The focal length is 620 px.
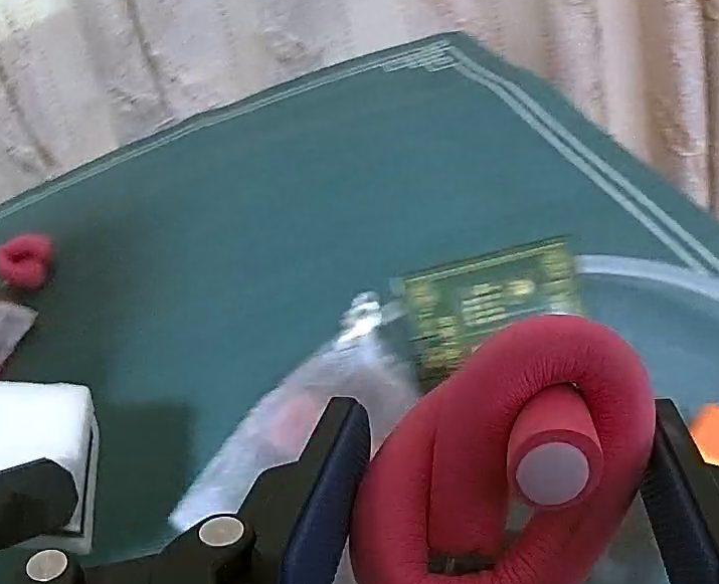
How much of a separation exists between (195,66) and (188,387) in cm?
45.8

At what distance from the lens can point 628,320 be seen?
248 millimetres

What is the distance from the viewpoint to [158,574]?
0.245ft

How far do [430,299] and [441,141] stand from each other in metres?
0.265

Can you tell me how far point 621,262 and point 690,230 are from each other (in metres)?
0.095

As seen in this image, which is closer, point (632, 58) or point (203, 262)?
point (203, 262)

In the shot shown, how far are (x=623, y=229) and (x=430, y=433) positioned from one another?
0.258m

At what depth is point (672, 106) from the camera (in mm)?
645

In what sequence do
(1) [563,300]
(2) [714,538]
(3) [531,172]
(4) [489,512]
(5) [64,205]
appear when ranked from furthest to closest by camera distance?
(5) [64,205] > (3) [531,172] > (1) [563,300] > (4) [489,512] > (2) [714,538]

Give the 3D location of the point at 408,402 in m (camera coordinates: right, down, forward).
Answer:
(0.017, 0.039, 0.217)

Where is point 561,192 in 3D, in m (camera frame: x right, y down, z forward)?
(0.123, -0.061, 0.363)

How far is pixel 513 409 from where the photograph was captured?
0.099 metres

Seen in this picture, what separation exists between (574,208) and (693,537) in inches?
11.68

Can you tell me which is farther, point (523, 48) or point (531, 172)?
point (523, 48)

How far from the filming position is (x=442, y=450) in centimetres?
10.3

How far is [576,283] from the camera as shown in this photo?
215 mm

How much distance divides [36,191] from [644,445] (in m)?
0.746

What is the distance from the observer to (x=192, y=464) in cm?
27.9

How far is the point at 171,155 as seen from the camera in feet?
2.013

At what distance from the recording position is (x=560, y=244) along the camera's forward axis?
219mm

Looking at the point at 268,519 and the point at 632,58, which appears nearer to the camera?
the point at 268,519

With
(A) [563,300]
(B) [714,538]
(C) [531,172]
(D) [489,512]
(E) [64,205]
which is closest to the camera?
(B) [714,538]

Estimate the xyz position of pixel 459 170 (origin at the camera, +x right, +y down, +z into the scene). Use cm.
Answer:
(6.8, -8.4, 42.0)
